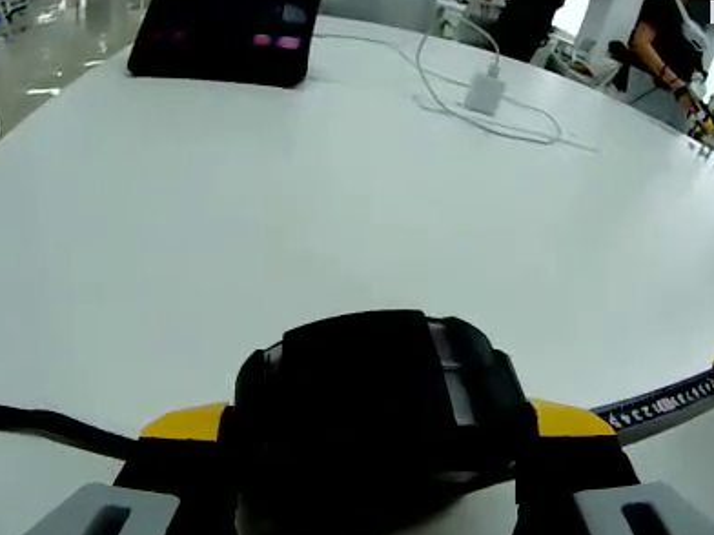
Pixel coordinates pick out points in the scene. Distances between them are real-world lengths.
The distance from the spot at pixel (126, 237) to the spot at pixel (607, 139) is seventy-four centimetres.
The distance from the camera to the spot at pixel (270, 364) comes out to nine centimetres.
Checking the spot at pixel (498, 399) against the spot at pixel (110, 390), the one with less depth is the spot at pixel (498, 399).
The Euclidean distance from the spot at pixel (110, 390) to the spot at pixel (498, 399) measures sixteen centimetres.
From the viewpoint of this photo, the spot at pixel (126, 237) is twenty-one centimetres away.
The estimated distance from the spot at pixel (270, 364) to the spot at pixel (396, 253) is sixteen centimetres.
Of the spot at pixel (607, 139) and the spot at pixel (396, 253), the more distant from the viewpoint is the spot at pixel (607, 139).
